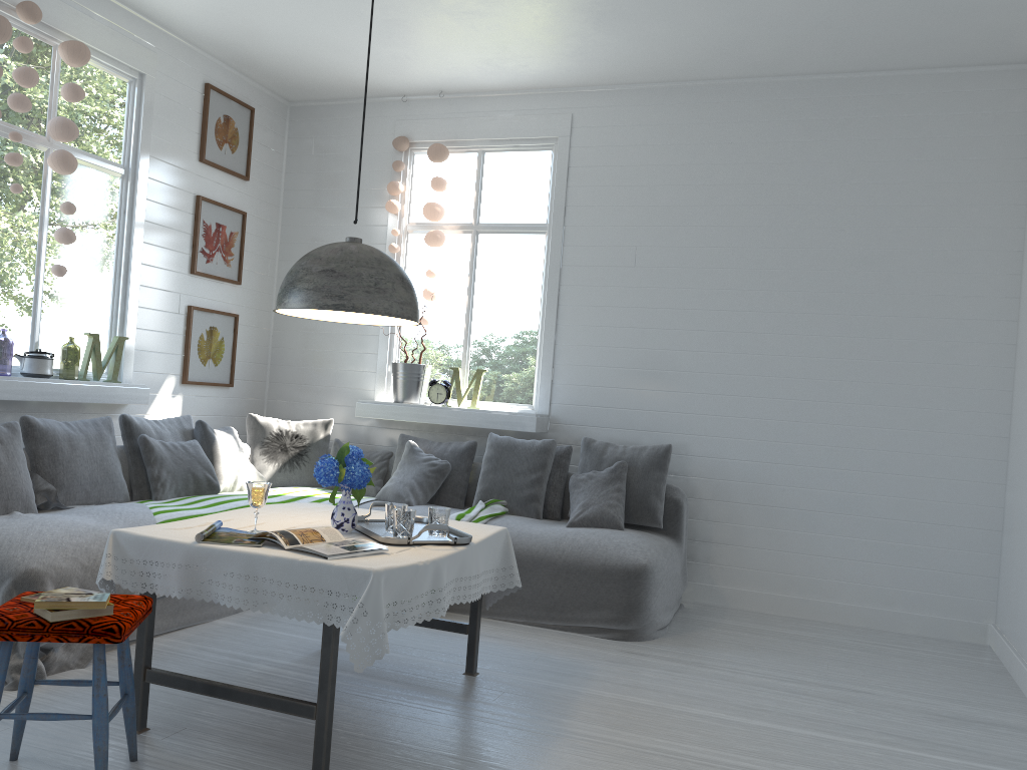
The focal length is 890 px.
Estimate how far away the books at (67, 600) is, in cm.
266.8
